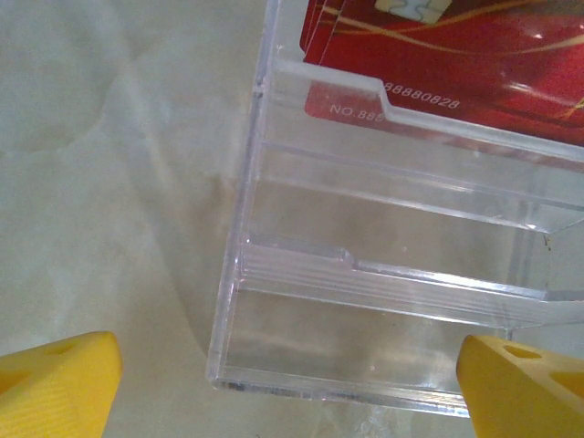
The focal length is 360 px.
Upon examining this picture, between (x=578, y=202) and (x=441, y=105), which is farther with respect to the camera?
(x=578, y=202)

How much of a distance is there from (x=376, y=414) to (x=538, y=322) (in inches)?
2.67

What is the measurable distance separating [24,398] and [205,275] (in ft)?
0.208

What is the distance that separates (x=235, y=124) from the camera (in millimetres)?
122

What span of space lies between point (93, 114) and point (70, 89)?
0.011m

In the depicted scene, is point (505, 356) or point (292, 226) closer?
point (505, 356)

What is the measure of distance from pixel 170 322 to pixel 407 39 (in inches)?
4.19

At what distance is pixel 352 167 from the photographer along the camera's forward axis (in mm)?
124

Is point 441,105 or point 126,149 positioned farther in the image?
point 126,149

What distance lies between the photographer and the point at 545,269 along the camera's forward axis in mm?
133

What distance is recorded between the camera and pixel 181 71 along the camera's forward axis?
120 millimetres

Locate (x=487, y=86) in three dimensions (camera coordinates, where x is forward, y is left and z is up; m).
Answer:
(0.072, -0.041, 0.028)

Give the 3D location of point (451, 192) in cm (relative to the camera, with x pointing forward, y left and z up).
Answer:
(12.9, -5.9, 1.0)

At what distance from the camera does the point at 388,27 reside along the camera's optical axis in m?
0.065

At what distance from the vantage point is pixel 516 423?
7.2 centimetres

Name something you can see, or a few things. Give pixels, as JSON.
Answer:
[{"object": "clear box", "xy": [384, 274]}]

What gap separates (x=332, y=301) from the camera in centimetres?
12.5

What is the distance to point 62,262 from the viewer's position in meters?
0.117
